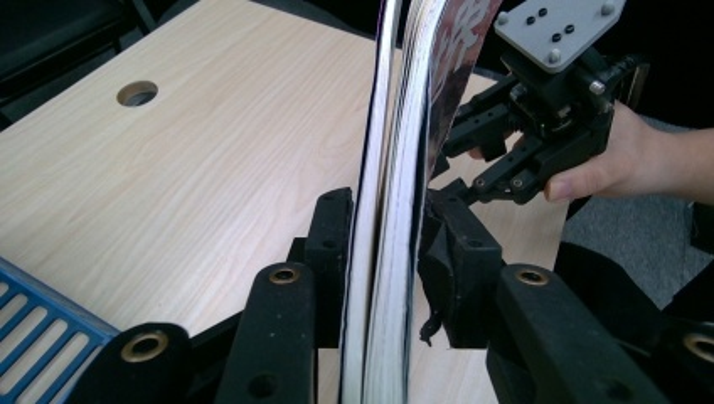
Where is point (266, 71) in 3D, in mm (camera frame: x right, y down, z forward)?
(-120, -175, 487)

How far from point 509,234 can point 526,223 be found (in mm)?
24

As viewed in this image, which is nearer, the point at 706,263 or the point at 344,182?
the point at 344,182

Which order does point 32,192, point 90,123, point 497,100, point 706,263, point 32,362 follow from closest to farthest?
point 497,100 → point 32,362 → point 32,192 → point 90,123 → point 706,263

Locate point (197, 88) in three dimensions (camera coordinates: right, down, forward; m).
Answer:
(-0.204, -0.146, 0.467)

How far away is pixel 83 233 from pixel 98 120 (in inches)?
6.28

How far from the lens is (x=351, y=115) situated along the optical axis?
17.41 inches

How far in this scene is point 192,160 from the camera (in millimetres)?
401

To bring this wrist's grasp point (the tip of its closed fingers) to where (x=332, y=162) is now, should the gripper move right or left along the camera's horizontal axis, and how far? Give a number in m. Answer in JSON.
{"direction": "left", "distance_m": 0.036}

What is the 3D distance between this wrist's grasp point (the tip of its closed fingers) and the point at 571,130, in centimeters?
16.9

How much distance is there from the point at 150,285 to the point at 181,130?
0.625ft

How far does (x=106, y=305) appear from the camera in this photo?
0.311 m

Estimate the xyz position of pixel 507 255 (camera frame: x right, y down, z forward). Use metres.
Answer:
(0.142, 0.050, 0.343)

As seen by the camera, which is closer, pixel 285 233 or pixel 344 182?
pixel 285 233

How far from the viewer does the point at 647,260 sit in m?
1.043

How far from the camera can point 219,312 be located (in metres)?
0.309

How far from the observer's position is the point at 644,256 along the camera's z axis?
1050 millimetres

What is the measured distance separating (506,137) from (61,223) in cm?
41.5

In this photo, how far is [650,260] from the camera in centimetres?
104.3

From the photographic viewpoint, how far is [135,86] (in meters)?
0.470

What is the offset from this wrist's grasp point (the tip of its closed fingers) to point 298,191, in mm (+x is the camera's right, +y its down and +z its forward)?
(-69, -19, 267)

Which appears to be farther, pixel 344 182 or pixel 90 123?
pixel 90 123

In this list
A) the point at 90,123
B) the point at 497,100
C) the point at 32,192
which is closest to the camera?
the point at 497,100

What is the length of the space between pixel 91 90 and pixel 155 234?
0.254m

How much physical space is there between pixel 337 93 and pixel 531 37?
0.293 metres

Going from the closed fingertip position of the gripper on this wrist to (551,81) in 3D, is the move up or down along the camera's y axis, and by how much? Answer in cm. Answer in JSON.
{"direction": "up", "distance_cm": 7.5}

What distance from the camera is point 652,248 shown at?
106.2 centimetres
